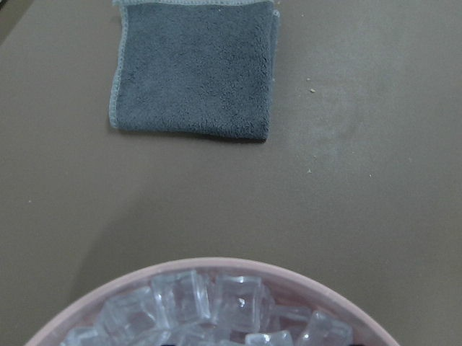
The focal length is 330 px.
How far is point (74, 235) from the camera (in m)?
0.24
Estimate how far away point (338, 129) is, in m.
0.27
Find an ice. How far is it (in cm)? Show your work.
Location: (326, 331)
Edges: (307, 328), (351, 328)
Span in the image = 351 - 307 = 44 px
True span ≈ 2.4 cm
Depth = focal length × true span / span in the image = 330 × 2.4 / 44 = 18.0 cm
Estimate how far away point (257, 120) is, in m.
0.25
